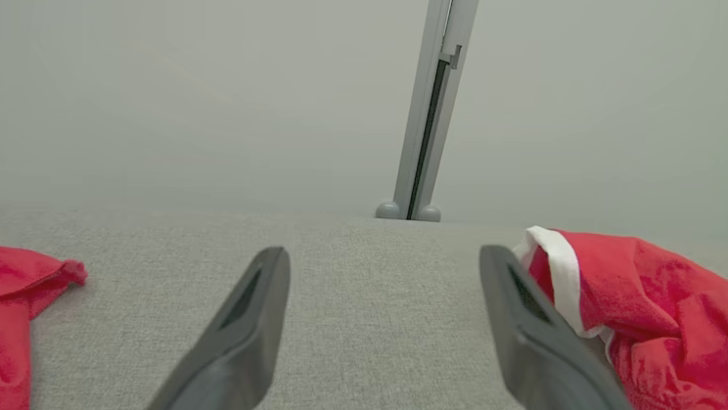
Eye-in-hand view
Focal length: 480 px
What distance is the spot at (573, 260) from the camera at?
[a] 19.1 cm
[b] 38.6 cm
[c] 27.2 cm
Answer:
c
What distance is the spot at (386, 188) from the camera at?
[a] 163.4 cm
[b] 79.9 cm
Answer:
b
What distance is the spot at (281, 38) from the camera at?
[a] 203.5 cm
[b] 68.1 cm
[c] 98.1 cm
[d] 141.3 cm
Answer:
b
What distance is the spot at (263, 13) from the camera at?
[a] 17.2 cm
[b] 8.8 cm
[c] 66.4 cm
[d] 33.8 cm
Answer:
c
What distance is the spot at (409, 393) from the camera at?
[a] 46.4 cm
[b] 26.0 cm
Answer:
b
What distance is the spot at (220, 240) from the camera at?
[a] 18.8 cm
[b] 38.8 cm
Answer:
b
